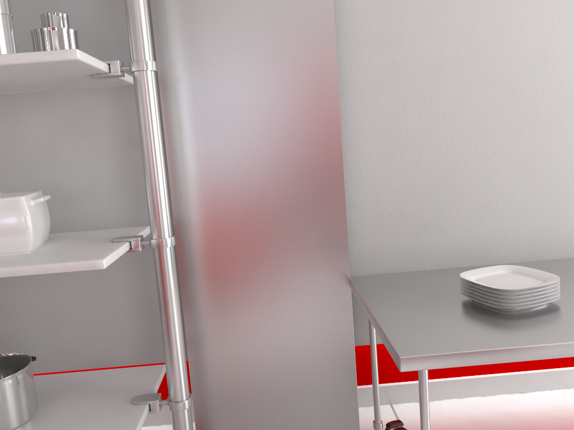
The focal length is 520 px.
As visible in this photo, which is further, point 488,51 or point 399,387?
point 399,387

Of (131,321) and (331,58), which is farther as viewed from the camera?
(131,321)

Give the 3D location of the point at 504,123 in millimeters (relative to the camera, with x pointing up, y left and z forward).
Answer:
(326, -775, 1875)

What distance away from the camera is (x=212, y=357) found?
187cm

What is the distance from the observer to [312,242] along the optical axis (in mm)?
1831

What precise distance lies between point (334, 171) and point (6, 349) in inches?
53.5

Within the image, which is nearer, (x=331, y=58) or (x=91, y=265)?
(x=91, y=265)

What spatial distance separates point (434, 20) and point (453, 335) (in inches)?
43.8

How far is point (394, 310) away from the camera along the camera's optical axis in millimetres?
1479

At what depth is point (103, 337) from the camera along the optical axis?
192 centimetres

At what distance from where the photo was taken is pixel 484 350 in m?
1.18

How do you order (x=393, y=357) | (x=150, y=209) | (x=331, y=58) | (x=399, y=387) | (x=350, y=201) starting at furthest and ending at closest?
1. (x=399, y=387)
2. (x=350, y=201)
3. (x=331, y=58)
4. (x=150, y=209)
5. (x=393, y=357)

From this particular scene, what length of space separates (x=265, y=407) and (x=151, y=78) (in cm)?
121

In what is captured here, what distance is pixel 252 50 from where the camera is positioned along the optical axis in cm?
173

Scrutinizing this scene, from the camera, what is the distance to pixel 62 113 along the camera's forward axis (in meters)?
1.80

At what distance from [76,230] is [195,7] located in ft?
2.88

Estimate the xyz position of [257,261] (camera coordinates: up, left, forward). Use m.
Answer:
(-0.16, 0.10, 1.83)

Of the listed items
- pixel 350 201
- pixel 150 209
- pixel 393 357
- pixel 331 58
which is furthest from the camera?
pixel 350 201

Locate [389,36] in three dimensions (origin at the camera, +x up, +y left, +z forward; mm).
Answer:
(619, -356, 1816)

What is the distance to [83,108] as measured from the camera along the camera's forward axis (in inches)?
71.0

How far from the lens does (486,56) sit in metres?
1.84

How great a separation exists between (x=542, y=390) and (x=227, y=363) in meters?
1.43

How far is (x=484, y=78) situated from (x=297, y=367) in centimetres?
123
